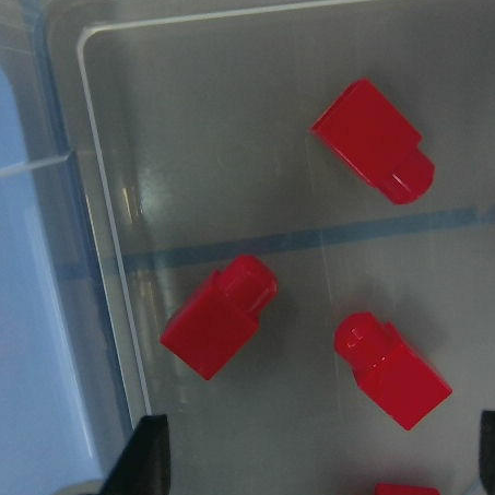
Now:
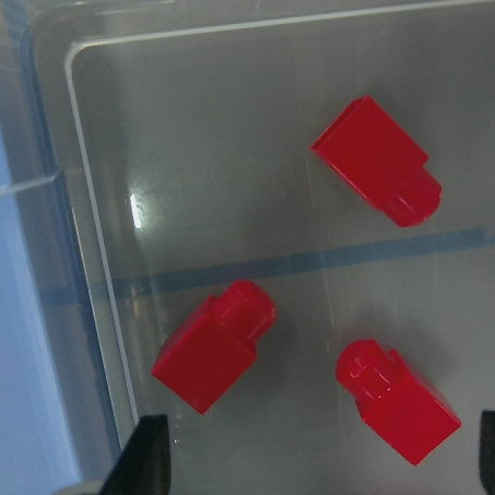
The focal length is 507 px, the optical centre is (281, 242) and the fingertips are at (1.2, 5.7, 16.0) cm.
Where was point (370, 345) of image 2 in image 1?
[367, 318]
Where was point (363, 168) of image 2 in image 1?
[360, 148]
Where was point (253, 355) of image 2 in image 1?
[255, 325]
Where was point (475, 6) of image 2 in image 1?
out of view
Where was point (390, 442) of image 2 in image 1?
[385, 408]
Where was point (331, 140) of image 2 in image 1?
[330, 121]
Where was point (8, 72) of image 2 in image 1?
[24, 55]
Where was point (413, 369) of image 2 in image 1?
[407, 341]
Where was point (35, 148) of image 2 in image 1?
[49, 129]
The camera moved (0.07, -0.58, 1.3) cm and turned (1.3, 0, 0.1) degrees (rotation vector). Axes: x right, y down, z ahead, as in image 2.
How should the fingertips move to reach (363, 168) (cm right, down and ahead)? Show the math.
In image 1: (360, 148)
Lens distortion: small
Corrected for the turn = (360, 148) rotated by (-1.3, 0, -0.1) degrees = (360, 160)
Shift in y = 160 - 168 = -8 px, too small to triangulate
Estimated depth: about 21.0 cm
Right of the camera = (x - centre x) * depth / focal length = (363 - 281) * 21.0 / 507 = 3.4 cm
Down from the camera = (y - centre y) * depth / focal length = (168 - 242) * 21.0 / 507 = -3.1 cm
Offset = (right, down, depth) - fingertips = (3.4, -3.1, 21.0) - (1.2, 5.7, 16.0) = (2.2, -8.8, 5.0) cm
Between the fingers? no
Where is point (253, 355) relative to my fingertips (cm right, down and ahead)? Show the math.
In image 1: (255, 325)
Lens distortion: small
Corrected for the turn = (255, 325) rotated by (-1.3, 0, -0.1) degrees = (255, 337)
Shift in y = 337 - 355 = -18 px
Pixels from centre = 337 - 242 = 95 px
Depth = (focal length * move down - pixels from centre * move ahead) / shift = (507 * (-0.58) - 95 * 1.3) / (-18) = (-294.06 - 123.5) / (-18) = -417.56 / (-18) = 23.2 cm
Right of the camera = (x - centre x) * depth / focal length = (253 - 281) * 23.2 / 507 = -1.3 cm
Down from the camera = (y - centre y) * depth / focal length = (355 - 242) * 23.2 / 507 = 5.2 cm
Offset = (right, down, depth) - fingertips = (-1.3, 5.2, 23.2) - (1.2, 5.7, 16.0) = (-2.5, -0.5, 7.2) cm
Between the fingers? no
